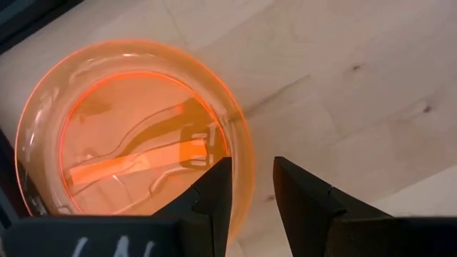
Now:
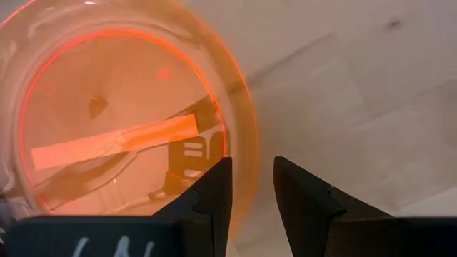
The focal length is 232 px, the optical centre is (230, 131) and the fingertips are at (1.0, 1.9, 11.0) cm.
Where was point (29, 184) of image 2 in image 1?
[68, 194]
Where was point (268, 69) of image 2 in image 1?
[261, 101]
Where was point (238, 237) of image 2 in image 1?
[241, 234]
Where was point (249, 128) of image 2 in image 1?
[247, 148]
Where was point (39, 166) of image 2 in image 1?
[76, 181]
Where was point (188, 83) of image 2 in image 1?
[197, 113]
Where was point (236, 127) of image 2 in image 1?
[237, 147]
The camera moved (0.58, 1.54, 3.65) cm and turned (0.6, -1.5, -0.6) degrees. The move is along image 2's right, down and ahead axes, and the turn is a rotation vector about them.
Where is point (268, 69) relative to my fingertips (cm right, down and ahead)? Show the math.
Match in image 1: (261, 101)
Lens distortion: small
With the camera's turn undone = (261, 101) rotated by (-0.6, 1.5, 0.6) degrees = (267, 104)
Disparity in y = 104 - 69 = 35 px
Pixels from centre = 104 - 131 = -27 px
Depth = (focal length × move down - pixels from centre × move ahead) / disparity = (232 × 1.54 - (-27) × 3.65) / 35 = (357.28 - (-98.55)) / 35 = 455.83 / 35 = 13.0 cm
Right of the camera = (x - centre x) × depth / focal length = (268 - 230) × 13.0 / 232 = 2.1 cm
Down from the camera = (y - centre y) × depth / focal length = (69 - 131) × 13.0 / 232 = -3.5 cm
Offset = (right, down, depth) - fingertips = (2.1, -3.5, 13.0) - (1.0, 1.9, 11.0) = (1.1, -5.4, 2.0) cm
Is that point where the fingertips would close? no
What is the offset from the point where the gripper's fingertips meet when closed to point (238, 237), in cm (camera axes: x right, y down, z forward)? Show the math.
Match in image 1: (241, 234)
Lens distortion: small
With the camera's turn undone = (241, 234) rotated by (-0.6, 1.5, 0.6) degrees = (246, 237)
Disparity in x = 246 - 238 = 8 px, too small to triangulate
Estimated depth ≈ 13.2 cm
Right of the camera = (x - centre x) × depth / focal length = (238 - 230) × 13.2 / 232 = 0.5 cm
Down from the camera = (y - centre y) × depth / focal length = (237 - 131) × 13.2 / 232 = 6.0 cm
Offset = (right, down, depth) - fingertips = (0.5, 6.0, 13.2) - (1.0, 1.9, 11.0) = (-0.5, 4.1, 2.2) cm
Is that point where the fingertips would close? no
